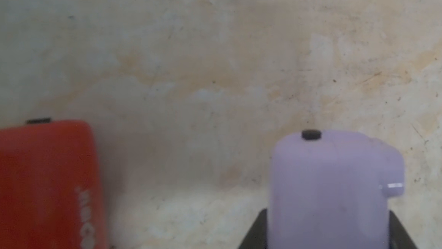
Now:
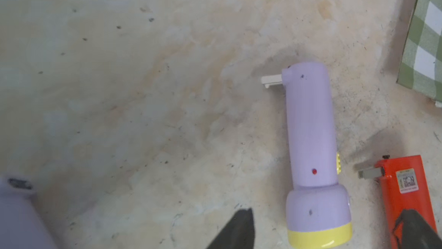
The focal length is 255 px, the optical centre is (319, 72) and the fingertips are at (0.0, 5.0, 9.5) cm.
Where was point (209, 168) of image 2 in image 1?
[432, 207]
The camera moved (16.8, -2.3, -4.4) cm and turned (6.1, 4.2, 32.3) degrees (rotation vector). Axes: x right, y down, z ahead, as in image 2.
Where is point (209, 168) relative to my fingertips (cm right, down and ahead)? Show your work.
Match in image 1: (432, 207)
Lens distortion: small
Without the rotation = (432, 207) rotated by (-6.1, -4.2, -32.3) degrees = (478, 157)
Parallax in x = 478 - 209 = 269 px
Pixels from centre = 478 - 319 = 159 px
Depth = (focal length * move right - pixels from centre * move ahead) / parallax = (255 * 16.8 - 159 * (-4.4)) / 269 = (4284 - (-699.6)) / 269 = 4983.6 / 269 = 18.5 cm
Right of the camera: about -8.0 cm
Down from the camera: about 6.5 cm
Offset = (right, down, depth) - fingertips = (-8.0, 6.5, 18.5) - (0.0, 5.0, 9.5) = (-8.0, 1.5, 9.0) cm
Would the fingertips close on that exact spot? no
